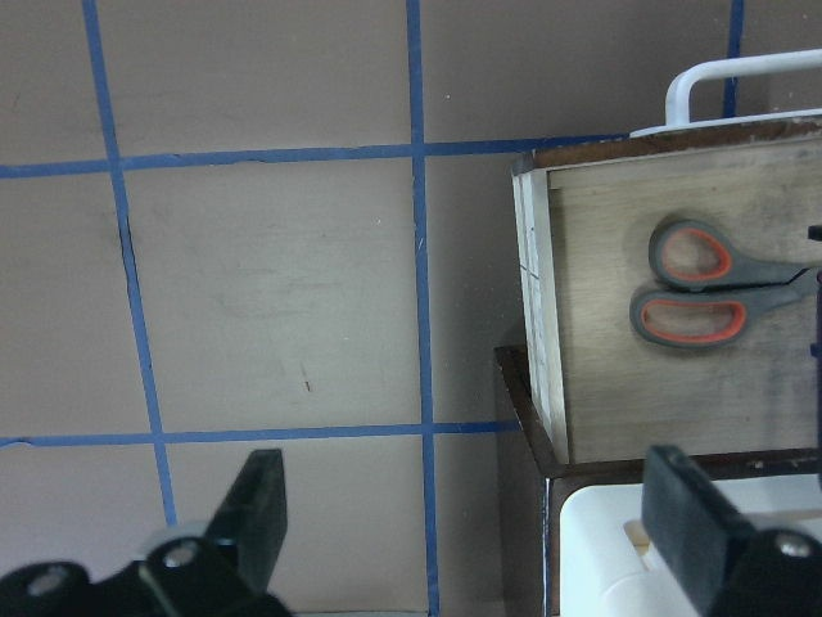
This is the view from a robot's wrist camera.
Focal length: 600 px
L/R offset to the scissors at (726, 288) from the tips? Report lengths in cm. 16.9 right
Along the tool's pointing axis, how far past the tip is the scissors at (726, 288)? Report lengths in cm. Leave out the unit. 21.6
